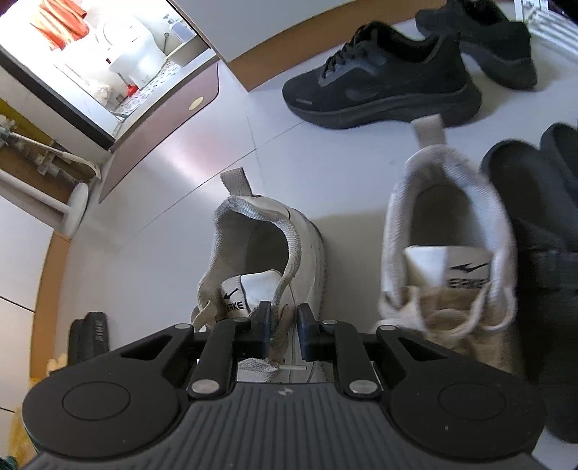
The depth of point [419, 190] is 15.7 centimeters.
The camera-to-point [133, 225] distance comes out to 52.8 centimeters.
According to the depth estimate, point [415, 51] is 23.4 centimeters from the camera.
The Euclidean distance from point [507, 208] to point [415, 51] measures 21.8 centimeters.
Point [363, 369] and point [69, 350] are 68.3 centimeters apart.
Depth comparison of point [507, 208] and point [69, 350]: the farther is point [69, 350].
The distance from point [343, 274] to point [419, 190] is 12.2 centimeters.
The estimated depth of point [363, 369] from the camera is 6.4 centimeters.
